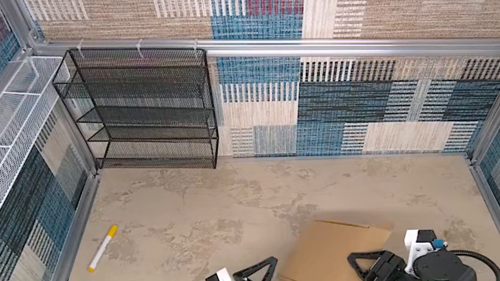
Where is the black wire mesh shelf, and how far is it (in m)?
(137, 107), 1.126 m
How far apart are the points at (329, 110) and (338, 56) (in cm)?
17.2
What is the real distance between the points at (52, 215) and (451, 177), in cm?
112.6
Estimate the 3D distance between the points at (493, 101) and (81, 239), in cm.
119.8
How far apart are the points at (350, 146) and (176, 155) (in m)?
0.548
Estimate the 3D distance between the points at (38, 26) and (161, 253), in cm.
60.7
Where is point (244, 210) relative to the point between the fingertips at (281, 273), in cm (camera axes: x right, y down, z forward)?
-9.2, -10.3, 38.6
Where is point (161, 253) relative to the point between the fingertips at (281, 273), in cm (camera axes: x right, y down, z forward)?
-29.9, 0.4, 28.7
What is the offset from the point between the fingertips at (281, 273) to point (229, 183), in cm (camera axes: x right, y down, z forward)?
-14.1, -18.1, 44.3
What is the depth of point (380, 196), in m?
1.151
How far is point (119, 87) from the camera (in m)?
1.063
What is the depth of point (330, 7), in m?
0.923
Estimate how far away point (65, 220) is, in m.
1.114
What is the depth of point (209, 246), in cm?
104.3
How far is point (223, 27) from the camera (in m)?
0.951
